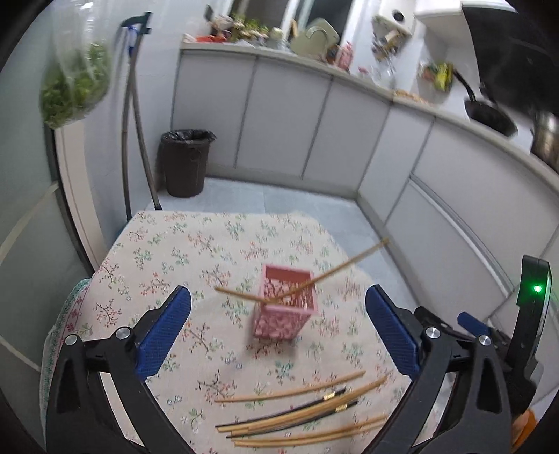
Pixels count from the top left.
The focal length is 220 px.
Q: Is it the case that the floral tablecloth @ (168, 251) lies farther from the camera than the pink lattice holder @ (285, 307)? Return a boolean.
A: True
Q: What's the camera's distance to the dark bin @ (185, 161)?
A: 0.880 m.
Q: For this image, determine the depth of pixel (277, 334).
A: 0.307 m.
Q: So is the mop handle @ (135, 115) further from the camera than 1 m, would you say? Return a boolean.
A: False
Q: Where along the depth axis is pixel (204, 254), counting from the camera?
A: 0.412 m.
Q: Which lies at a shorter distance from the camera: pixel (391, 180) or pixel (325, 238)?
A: Pixel (325, 238).
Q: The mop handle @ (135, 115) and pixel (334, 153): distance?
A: 1.065 m.
